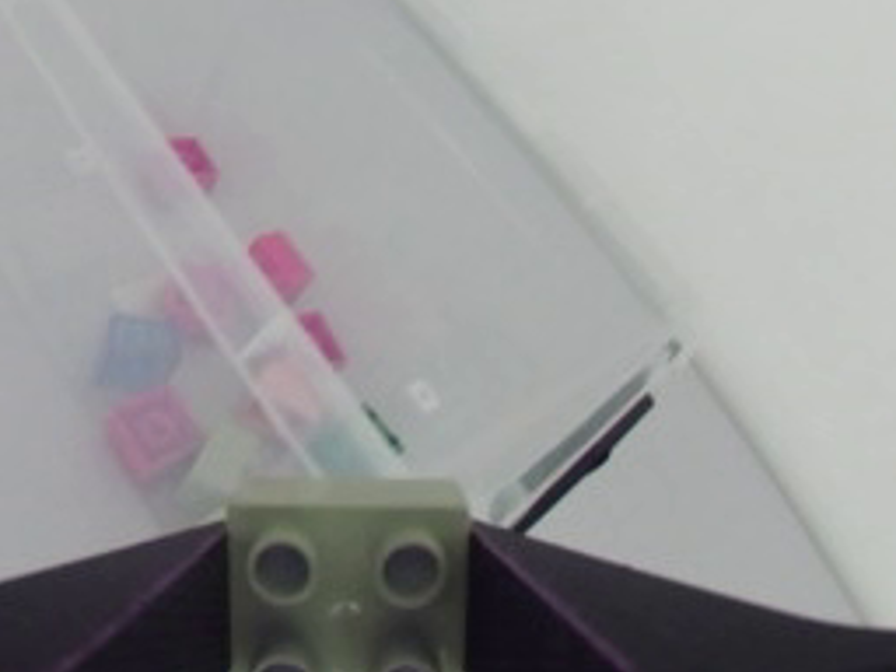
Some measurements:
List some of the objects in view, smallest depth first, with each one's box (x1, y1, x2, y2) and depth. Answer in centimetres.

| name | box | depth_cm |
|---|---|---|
| blue toy brick | [304, 427, 382, 476] | 18.0 |
| pink toy brick | [252, 354, 326, 430] | 18.5 |
| pink toy brick | [161, 262, 245, 340] | 19.4 |
| blue toy brick | [94, 315, 182, 392] | 27.1 |
| pink toy brick | [105, 388, 203, 483] | 29.9 |
| pink toy brick | [248, 231, 315, 301] | 40.1 |

